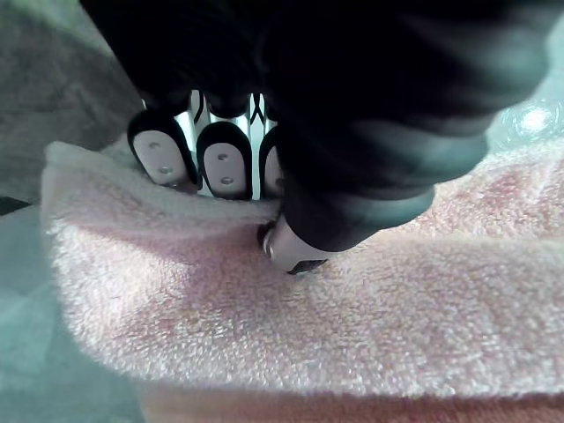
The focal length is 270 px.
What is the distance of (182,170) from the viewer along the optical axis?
10.2cm

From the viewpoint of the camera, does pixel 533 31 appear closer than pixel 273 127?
Yes

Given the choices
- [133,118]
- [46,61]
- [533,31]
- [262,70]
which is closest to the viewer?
[533,31]

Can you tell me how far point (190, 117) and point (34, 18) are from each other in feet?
0.287

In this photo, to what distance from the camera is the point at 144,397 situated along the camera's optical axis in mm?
102

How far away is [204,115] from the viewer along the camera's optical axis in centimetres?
10.5

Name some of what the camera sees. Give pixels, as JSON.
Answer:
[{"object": "cloth", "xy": [291, 318]}]

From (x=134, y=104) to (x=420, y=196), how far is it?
141 millimetres

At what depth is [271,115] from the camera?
0.091m

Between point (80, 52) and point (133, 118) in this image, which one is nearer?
point (133, 118)

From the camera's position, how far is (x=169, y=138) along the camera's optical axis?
9.8 cm

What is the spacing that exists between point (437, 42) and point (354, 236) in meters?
0.053

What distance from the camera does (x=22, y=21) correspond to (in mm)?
110

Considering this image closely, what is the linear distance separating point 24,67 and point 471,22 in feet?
0.572

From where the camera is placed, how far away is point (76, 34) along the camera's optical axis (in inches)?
4.72

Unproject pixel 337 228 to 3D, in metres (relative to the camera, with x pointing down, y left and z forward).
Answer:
(0.003, -0.014, 0.080)

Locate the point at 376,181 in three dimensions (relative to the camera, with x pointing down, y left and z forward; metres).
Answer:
(-0.009, -0.020, 0.062)

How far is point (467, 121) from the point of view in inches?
2.03
